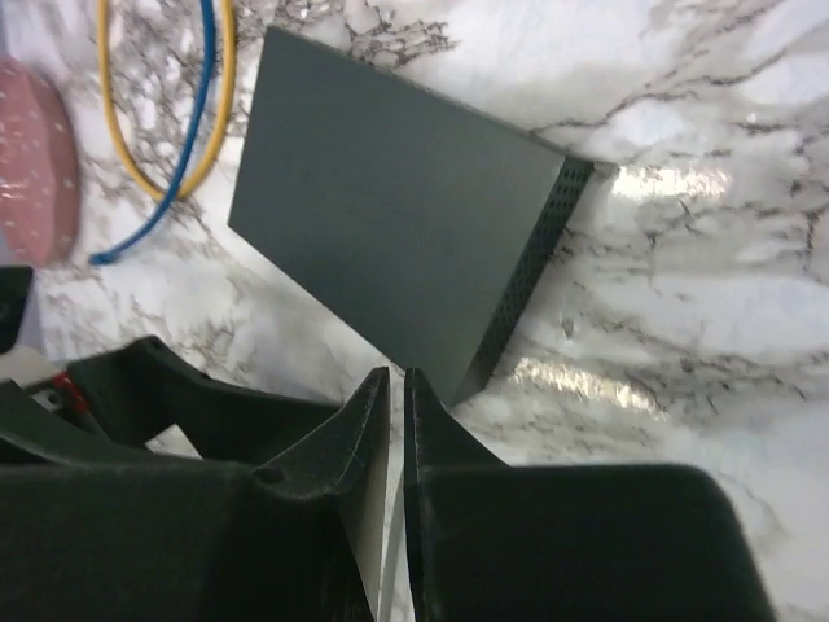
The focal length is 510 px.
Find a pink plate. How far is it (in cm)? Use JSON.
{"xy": [49, 149], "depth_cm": 41.9}
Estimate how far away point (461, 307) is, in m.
0.182
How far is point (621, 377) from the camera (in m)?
0.176
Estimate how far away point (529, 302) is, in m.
0.193
